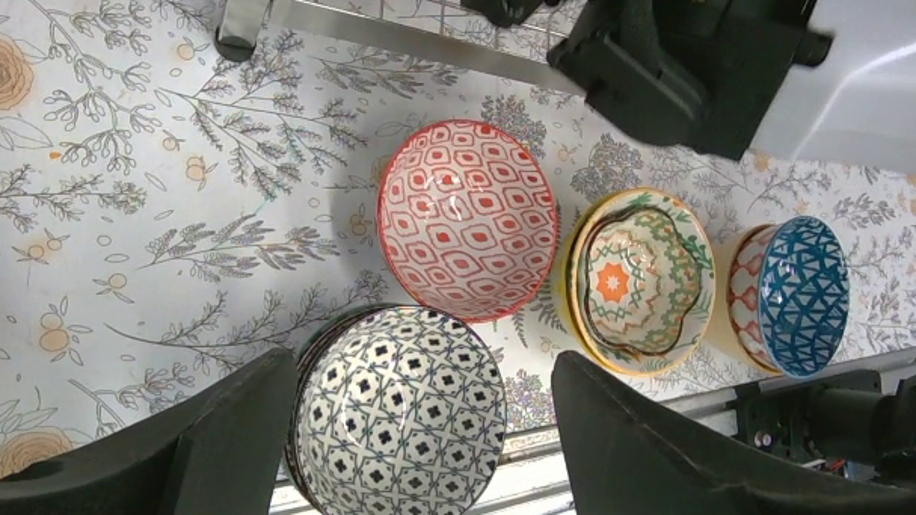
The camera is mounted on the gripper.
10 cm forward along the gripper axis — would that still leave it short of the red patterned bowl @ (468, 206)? yes
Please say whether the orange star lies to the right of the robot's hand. yes
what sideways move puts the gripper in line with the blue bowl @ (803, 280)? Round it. Probably 29 cm to the right.
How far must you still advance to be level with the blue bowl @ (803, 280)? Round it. 22 cm along the approach axis.
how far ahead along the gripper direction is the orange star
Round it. The orange star is 19 cm ahead.
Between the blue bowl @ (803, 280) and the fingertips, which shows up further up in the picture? In the picture, the blue bowl @ (803, 280) appears further up.
